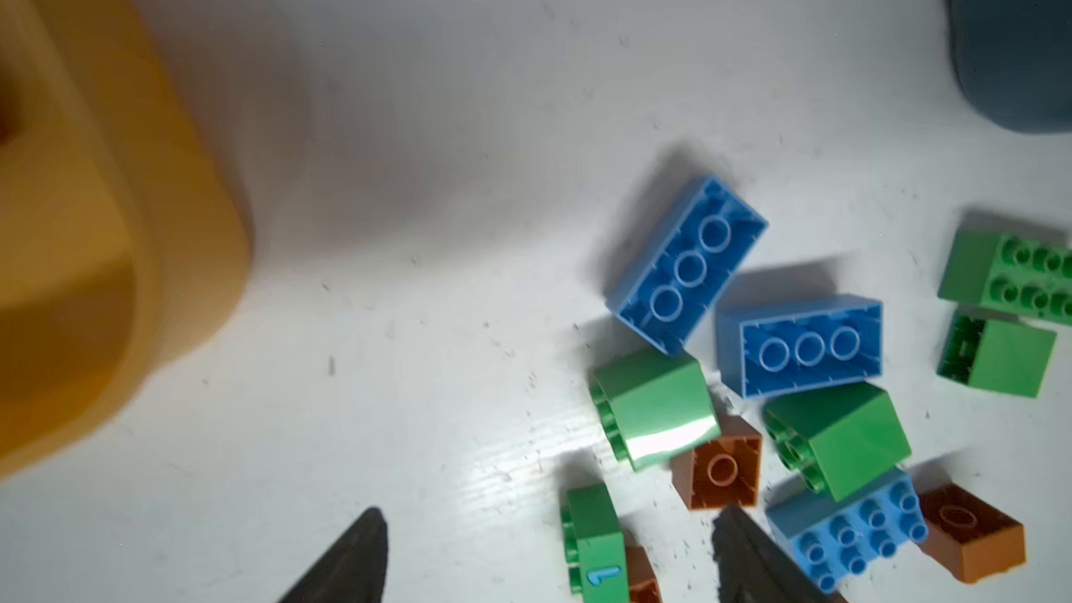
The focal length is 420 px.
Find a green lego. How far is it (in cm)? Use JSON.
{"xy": [649, 394], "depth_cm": 16.5}
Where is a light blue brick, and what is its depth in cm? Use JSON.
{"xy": [678, 276], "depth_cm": 17.0}
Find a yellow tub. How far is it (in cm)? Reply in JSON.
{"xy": [99, 235], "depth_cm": 16.3}
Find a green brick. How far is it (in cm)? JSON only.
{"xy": [837, 433], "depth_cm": 17.7}
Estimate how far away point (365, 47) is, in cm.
16.6
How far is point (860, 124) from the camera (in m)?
0.190
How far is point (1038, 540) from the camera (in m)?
0.234
